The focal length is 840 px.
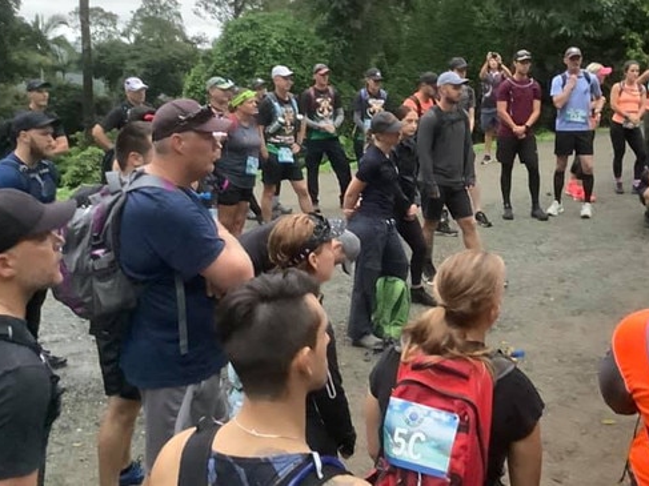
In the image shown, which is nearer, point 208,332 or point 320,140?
point 208,332

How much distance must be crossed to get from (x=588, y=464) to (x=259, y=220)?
22.5 feet

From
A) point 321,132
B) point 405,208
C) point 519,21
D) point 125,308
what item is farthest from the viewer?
point 519,21

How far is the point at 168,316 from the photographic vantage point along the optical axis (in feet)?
11.5

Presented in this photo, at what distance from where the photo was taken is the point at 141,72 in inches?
1688

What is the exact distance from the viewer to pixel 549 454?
492 centimetres

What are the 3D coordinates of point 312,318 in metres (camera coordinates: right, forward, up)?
(-0.03, 2.09, -0.19)

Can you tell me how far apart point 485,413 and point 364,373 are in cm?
367

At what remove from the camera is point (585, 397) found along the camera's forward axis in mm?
5704

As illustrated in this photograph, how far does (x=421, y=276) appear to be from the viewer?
7823 mm

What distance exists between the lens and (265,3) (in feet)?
140

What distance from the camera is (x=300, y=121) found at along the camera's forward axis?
11384mm

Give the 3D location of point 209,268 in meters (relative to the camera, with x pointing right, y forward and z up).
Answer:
(-0.45, 3.32, -0.10)

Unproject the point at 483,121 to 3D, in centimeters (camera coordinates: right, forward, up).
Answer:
(294, 1546, 225)

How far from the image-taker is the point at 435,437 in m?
2.60

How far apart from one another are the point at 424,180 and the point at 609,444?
354 centimetres

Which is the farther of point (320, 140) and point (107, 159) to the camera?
point (320, 140)

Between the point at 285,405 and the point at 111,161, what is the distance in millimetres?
5959

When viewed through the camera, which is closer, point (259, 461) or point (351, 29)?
point (259, 461)

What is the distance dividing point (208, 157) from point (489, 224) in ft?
24.6

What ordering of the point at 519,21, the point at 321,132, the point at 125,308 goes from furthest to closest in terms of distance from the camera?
the point at 519,21 → the point at 321,132 → the point at 125,308

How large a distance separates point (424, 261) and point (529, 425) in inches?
196

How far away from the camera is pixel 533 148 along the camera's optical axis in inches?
419
